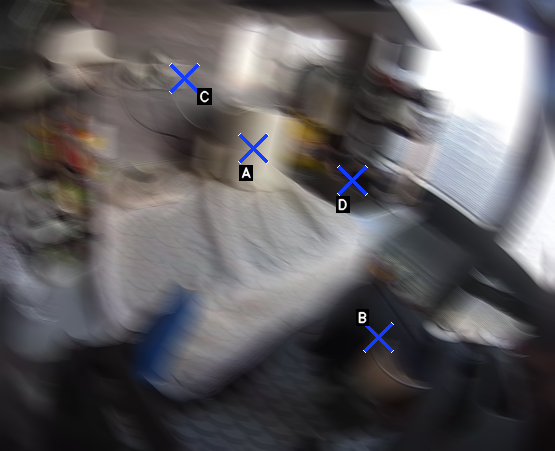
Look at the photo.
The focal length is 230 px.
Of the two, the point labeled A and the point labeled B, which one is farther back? The point labeled B.
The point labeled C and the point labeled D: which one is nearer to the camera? The point labeled C.
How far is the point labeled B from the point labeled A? Approx. 1259 millimeters.
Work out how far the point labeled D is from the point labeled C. Approx. 840 millimeters.
